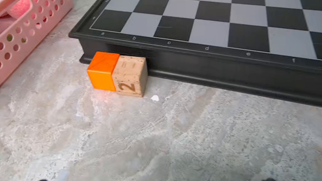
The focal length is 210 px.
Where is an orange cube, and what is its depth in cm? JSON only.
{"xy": [104, 70], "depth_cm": 21.9}
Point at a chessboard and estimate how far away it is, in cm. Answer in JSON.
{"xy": [264, 15], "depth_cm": 23.7}
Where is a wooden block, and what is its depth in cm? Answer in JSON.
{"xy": [131, 76], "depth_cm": 21.0}
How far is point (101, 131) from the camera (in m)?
0.205
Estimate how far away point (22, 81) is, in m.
0.258
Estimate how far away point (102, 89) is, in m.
0.236
